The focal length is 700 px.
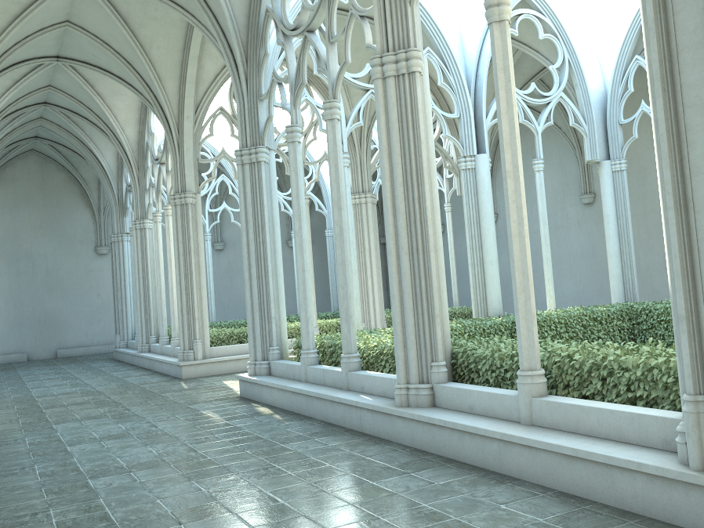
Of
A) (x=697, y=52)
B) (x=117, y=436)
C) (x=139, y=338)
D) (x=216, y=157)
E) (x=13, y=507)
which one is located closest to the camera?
(x=697, y=52)

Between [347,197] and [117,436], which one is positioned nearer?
[117,436]

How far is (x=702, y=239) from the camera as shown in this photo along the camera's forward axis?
4161mm

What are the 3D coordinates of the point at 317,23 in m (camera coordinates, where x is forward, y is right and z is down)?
(9.43, -0.48, -3.29)

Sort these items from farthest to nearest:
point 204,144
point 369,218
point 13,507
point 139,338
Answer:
point 204,144 → point 139,338 → point 369,218 → point 13,507

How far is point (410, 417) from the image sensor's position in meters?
6.85

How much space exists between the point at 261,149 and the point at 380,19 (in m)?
4.29

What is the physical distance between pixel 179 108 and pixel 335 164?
7728mm

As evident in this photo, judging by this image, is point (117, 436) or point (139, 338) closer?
point (117, 436)

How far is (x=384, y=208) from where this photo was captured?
7332 millimetres

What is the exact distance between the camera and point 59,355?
2570 centimetres

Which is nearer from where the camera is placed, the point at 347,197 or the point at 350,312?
the point at 350,312

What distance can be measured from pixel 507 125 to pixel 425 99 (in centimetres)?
173

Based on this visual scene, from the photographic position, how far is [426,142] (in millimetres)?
7305

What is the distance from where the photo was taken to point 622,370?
562 cm

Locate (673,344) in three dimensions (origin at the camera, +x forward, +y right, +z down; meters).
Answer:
(13.08, 6.02, 1.51)

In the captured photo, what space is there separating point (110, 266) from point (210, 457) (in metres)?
21.3

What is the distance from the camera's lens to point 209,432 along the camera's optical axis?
858 centimetres

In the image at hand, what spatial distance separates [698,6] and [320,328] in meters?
14.1

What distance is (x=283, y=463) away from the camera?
666 cm

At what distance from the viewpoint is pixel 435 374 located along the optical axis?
7.08 metres

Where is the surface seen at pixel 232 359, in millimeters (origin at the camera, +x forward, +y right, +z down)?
(15485, -2654, 2113)

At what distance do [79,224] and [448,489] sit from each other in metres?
24.1
